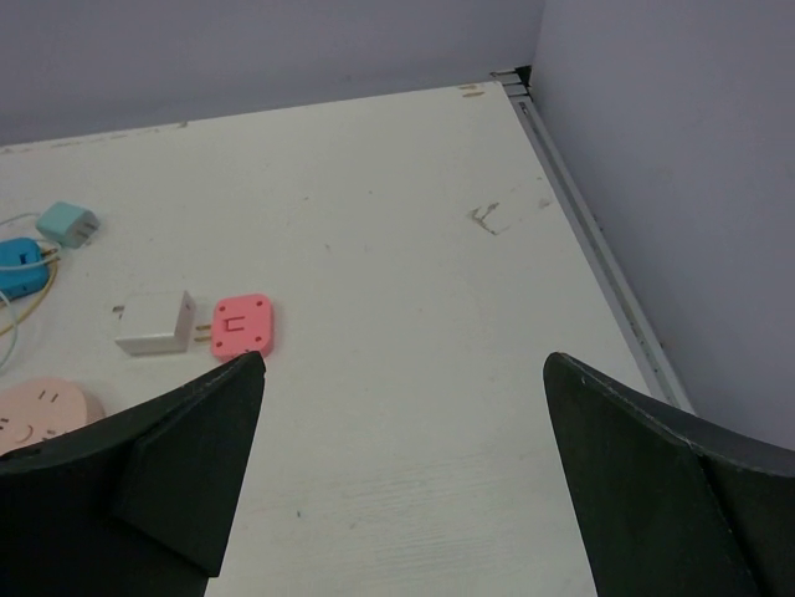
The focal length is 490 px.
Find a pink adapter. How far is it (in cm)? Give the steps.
Location: (241, 328)
Edges: (211, 327), (272, 327)
Span in the image = 272 - 211 = 61 px
Real span ≈ 5.8 cm
Distance = focal length * real span / span in the image = 490 * 5.8 / 61 = 46.6 cm
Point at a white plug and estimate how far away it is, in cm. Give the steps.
Location: (155, 320)
Edges: (153, 294), (157, 352)
Span in the image = sqrt((157 - 153)^2 + (352 - 294)^2) = 58 px
Real span ≈ 5.6 cm
Distance = focal length * real span / span in the image = 490 * 5.6 / 58 = 47.3 cm
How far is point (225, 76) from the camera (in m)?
0.660
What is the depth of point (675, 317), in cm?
47.3
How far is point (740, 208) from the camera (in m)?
0.374
